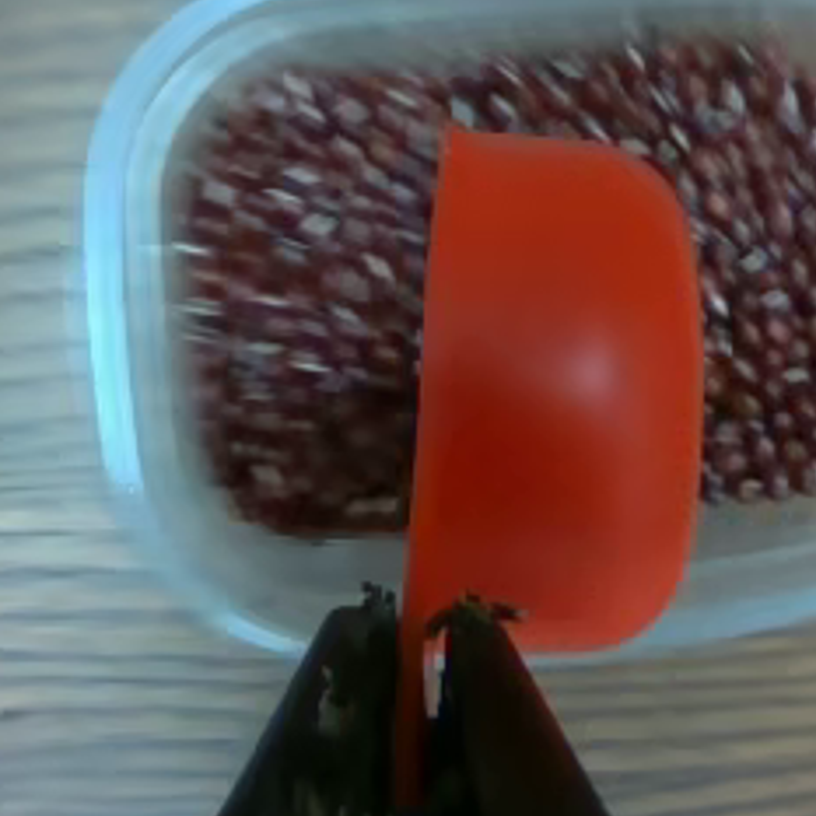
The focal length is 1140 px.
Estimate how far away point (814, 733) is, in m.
0.26
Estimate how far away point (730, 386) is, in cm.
22.4
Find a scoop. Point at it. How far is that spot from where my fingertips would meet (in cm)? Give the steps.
Where the fingertips would meet: pixel (440, 671), depth ≈ 9.5 cm
Scoop: pixel (548, 534), depth ≈ 11.7 cm
Forward = object depth − fingertip depth = 11.7 − 9.5 = 2.2 cm
Right of the fingertips ≈ 1.1 cm
Down from the fingertips ≈ -0.6 cm
Straight-line distance = √(forward² + right² + down²) = √(2.2² + 1.1² + (-0.6)²) = 2.5 cm
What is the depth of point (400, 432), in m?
0.22
